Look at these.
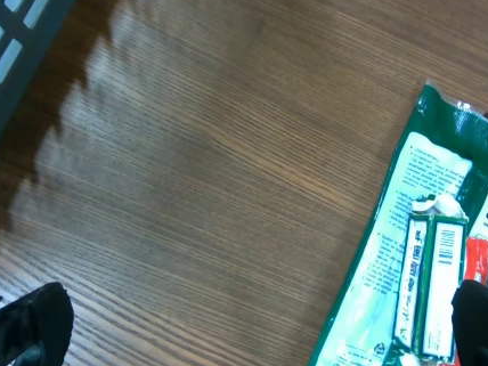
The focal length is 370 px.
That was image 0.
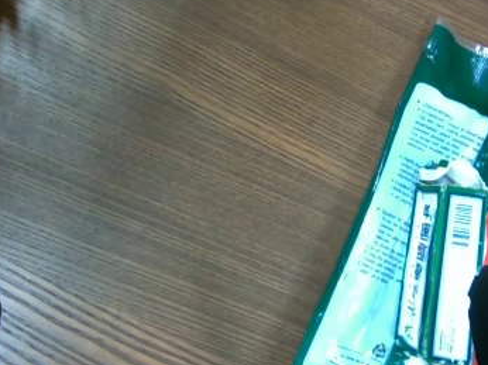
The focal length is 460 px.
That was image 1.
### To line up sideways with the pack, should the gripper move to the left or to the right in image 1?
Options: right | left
right

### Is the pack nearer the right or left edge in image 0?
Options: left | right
right

